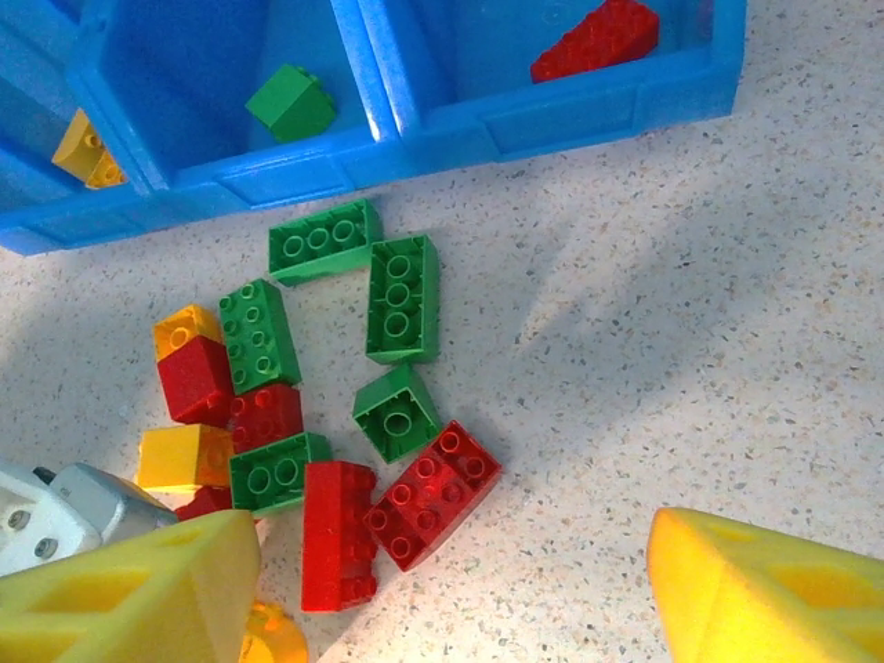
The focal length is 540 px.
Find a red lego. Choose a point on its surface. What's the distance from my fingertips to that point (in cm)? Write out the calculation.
Where the fingertips would meet: at (452, 537), depth ≈ 9.3 cm
Red lego: at (434, 496), depth ≈ 24.1 cm
Ahead = object depth - fingertip depth = 24.1 - 9.3 = 14.8 cm
Right of the fingertips ≈ -0.6 cm
Down from the fingertips ≈ 3.7 cm
Total distance = sqrt(ahead^2 + right^2 + down^2) = sqrt(14.8^2 + (-0.6)^2 + 3.7^2) = 15.3 cm
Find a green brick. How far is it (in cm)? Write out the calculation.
Location: (329, 242)
Opposite edges: (270, 257), (381, 228)
Apparent size = sqrt((381 - 270)^2 + (257 - 228)^2) = 115 px
True size ≈ 6.7 cm
Depth = focal length * true size / apparent size = 540 * 6.7 / 115 = 31.5 cm
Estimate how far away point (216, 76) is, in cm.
35.2
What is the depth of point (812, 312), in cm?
23.3
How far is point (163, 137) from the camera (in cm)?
30.4
